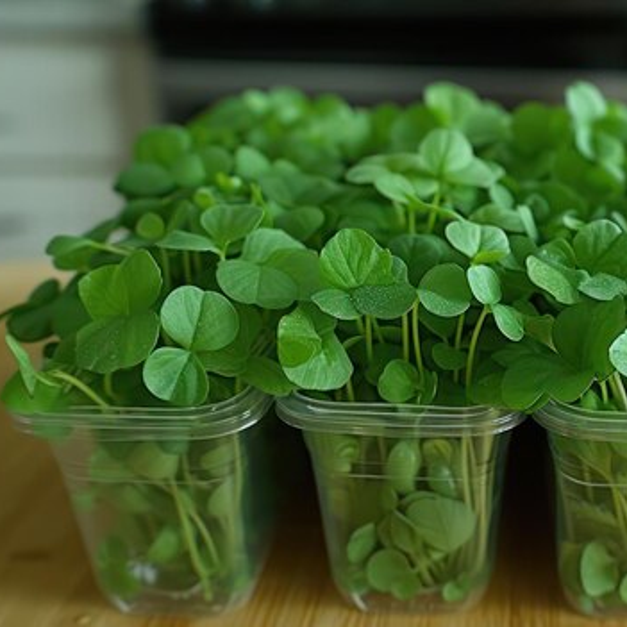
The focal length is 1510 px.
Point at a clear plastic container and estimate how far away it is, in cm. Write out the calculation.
Position in the image: (168, 499)
Edge pixels: (68, 409), (256, 579)
Apparent span = √((256 - 68)² + (579 - 409)²) = 253 px
Physical span ≈ 9.3 cm
Distance from the camera = focal length · physical span / apparent span = 1510 · 9.3 / 253 = 55.5 cm
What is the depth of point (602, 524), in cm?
55.6
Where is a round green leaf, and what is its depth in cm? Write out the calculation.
Position in the image: (117, 342)
Edge pixels: (75, 356), (158, 327)
Apparent span = √((158 - 75)² + (356 - 327)²) = 88 px
Physical span ≈ 2.9 cm
Distance from the camera = focal length · physical span / apparent span = 1510 · 2.9 / 88 = 49.8 cm
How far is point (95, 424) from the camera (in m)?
0.530
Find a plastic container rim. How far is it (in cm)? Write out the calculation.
Position in the image: (154, 418)
Edge pixels: (15, 424), (267, 409)
Apparent span = √((267 - 15)² + (424 - 409)²) = 252 px
Physical span ≈ 8.8 cm
Distance from the camera = focal length · physical span / apparent span = 1510 · 8.8 / 252 = 52.7 cm
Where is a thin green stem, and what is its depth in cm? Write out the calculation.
Position in the image: (190, 542)
Edge pixels: (170, 479), (209, 599)
Apparent span = √((209 - 170)² + (599 - 479)²) = 126 px
Physical span ≈ 4.6 cm
Distance from the camera = focal length · physical span / apparent span = 1510 · 4.6 / 126 = 55.1 cm
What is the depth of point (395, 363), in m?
0.526
